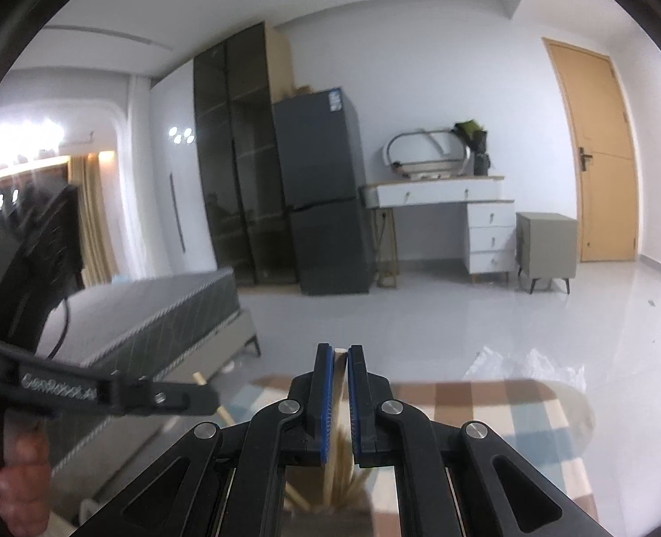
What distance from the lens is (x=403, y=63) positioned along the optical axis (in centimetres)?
167.0

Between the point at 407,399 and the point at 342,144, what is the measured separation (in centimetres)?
150.1

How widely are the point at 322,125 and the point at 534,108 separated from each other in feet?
5.640

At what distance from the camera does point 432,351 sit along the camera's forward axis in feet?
3.489

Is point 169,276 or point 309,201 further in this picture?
point 309,201

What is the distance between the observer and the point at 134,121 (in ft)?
6.085

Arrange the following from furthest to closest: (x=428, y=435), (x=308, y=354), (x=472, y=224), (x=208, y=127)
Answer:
(x=208, y=127), (x=472, y=224), (x=308, y=354), (x=428, y=435)

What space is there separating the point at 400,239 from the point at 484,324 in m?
1.120

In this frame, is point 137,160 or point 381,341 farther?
point 137,160

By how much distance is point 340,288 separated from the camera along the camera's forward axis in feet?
6.031

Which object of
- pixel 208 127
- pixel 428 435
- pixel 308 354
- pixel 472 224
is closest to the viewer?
pixel 428 435

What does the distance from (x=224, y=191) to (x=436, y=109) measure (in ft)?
5.781

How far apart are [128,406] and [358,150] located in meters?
1.953

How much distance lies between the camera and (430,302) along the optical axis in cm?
153.0

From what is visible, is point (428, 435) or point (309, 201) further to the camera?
point (309, 201)

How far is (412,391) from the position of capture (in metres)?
0.408

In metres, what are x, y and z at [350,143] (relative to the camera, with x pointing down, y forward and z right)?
(-0.767, 1.543, 0.114)

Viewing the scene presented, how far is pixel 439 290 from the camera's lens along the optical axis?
1.661 meters

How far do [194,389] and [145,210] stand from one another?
8.838 ft

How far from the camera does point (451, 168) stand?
1.797 meters

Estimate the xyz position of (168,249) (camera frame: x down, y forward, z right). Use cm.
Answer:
(-19.8, 233.2, -158.2)

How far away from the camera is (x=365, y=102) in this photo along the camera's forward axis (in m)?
1.867

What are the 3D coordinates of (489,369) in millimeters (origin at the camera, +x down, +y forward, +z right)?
(369, 833, 585)
